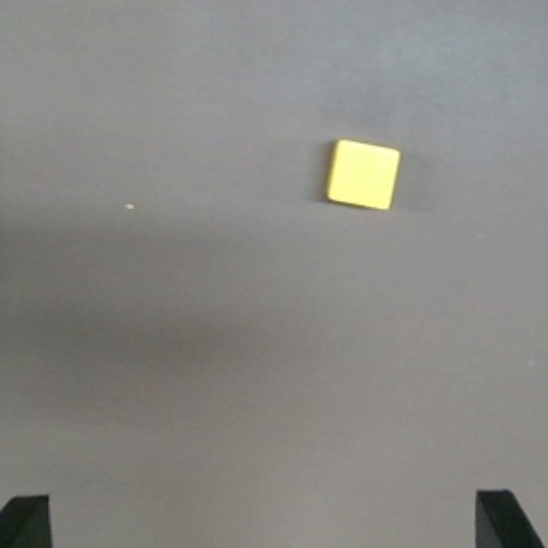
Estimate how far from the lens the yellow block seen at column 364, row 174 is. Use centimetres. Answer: The depth is 58.6 centimetres.
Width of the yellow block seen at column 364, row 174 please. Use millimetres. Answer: That'd be about 51 millimetres.
